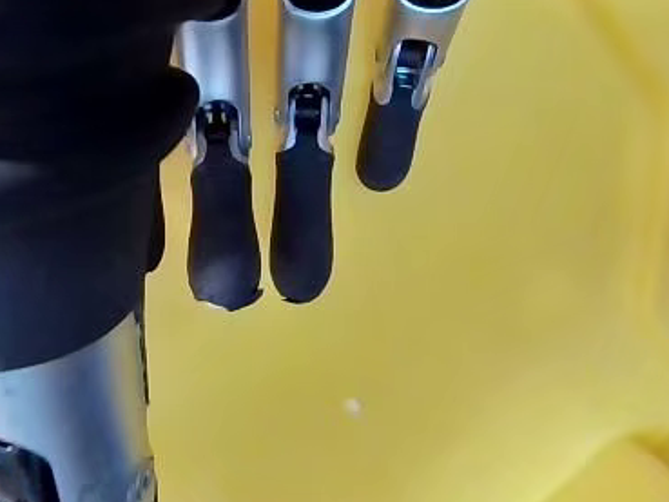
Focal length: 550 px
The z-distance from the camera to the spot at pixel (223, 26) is 10.4 centimetres.
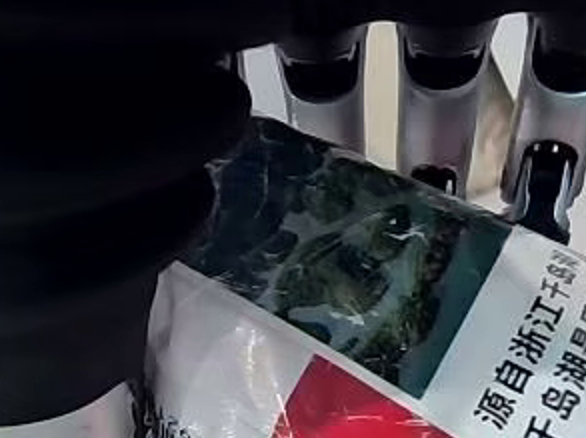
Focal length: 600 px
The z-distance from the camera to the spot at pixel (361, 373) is 7.9 centimetres.
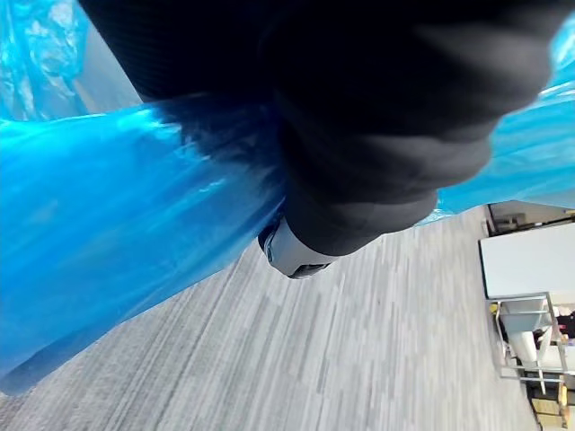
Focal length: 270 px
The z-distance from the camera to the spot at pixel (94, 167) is 7.7 centimetres.
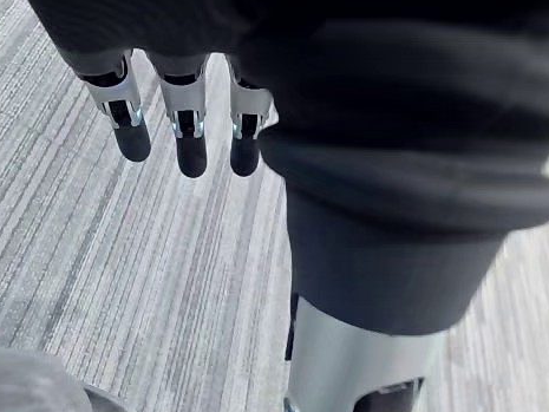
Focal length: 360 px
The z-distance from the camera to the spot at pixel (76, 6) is 6.5 centimetres.
